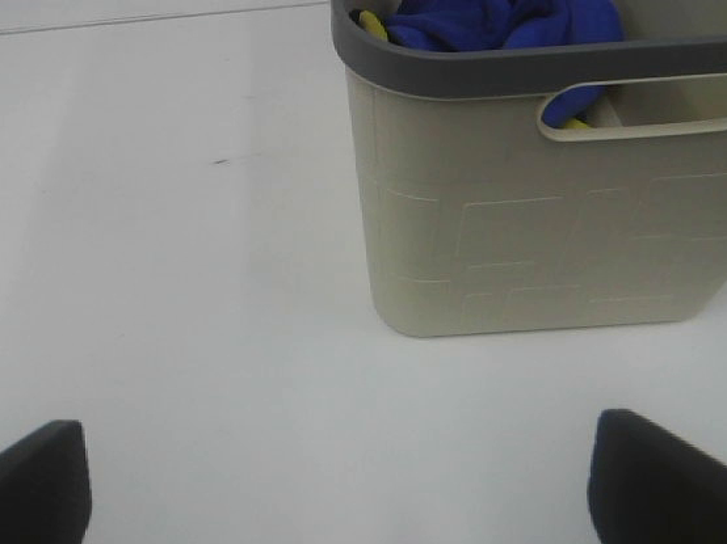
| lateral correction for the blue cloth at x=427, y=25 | right |
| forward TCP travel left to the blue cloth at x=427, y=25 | 41.3 centimeters |
